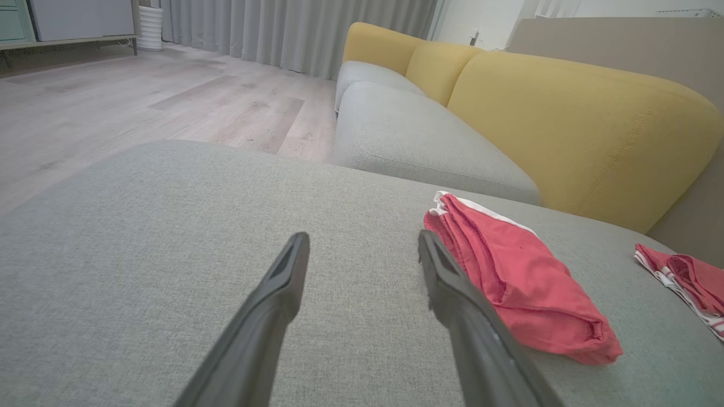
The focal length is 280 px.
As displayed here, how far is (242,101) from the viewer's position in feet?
6.094

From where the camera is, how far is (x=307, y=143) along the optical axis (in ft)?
4.914

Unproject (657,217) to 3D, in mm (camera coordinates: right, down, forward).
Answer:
(820, 6, 727)

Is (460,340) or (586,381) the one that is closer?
(460,340)

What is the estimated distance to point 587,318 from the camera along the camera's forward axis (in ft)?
0.688

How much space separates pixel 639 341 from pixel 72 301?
19.46 inches

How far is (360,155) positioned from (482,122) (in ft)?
2.591

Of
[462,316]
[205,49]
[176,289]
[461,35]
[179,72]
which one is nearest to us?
[462,316]

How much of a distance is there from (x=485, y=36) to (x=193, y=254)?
239.6 centimetres

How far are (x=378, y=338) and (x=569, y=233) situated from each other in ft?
1.313

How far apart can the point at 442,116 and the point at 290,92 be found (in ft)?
5.617

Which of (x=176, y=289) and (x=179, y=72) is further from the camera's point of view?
(x=179, y=72)

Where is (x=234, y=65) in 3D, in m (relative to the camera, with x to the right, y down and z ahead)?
(-1.301, -1.537, 2.778)

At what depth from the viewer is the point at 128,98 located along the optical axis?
143.9 cm

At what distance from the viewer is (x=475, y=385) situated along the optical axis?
0.061 meters

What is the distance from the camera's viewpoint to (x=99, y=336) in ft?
0.547

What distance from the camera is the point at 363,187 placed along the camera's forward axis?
403 mm

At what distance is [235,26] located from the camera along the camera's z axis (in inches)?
121.72

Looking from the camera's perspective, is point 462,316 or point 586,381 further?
point 586,381

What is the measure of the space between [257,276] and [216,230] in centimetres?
7.1

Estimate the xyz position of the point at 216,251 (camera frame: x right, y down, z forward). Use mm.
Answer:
(-127, 31, 240)

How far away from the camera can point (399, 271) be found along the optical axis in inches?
10.52

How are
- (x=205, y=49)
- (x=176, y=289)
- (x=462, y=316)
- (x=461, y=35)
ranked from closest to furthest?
(x=462, y=316), (x=176, y=289), (x=461, y=35), (x=205, y=49)
